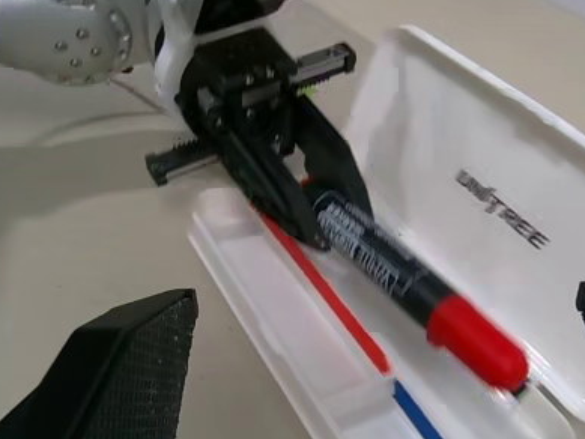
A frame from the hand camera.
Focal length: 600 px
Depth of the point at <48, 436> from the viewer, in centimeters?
Approximately 6.1 centimeters

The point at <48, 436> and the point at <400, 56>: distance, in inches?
Approximately 11.3 inches

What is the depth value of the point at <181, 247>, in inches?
Approximately 12.4 inches

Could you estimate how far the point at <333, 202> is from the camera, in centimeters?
Approximately 28.8 centimeters

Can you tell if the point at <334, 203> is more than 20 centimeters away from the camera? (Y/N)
Y

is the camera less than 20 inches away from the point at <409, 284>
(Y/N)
Y

